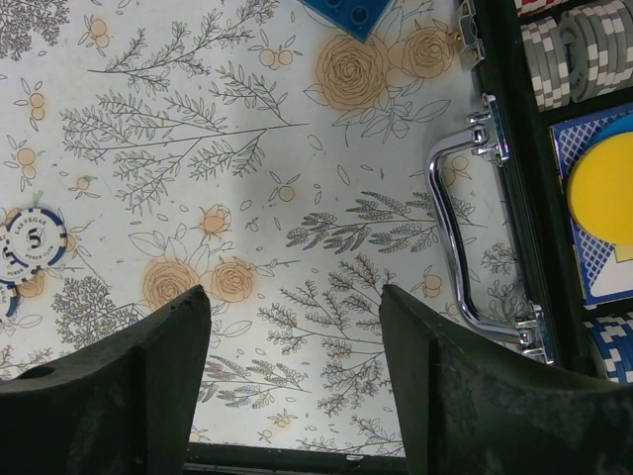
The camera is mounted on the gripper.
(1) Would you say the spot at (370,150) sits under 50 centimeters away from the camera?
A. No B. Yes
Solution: B
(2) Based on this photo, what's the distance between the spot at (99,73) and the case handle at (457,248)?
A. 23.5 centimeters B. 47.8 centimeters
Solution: A
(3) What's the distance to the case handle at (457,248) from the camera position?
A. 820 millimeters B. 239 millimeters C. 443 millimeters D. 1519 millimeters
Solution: B
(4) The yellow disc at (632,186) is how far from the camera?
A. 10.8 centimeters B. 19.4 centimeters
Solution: B
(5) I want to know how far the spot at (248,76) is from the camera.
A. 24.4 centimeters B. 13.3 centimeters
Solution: A
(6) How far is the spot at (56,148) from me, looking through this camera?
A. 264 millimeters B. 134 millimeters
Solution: A
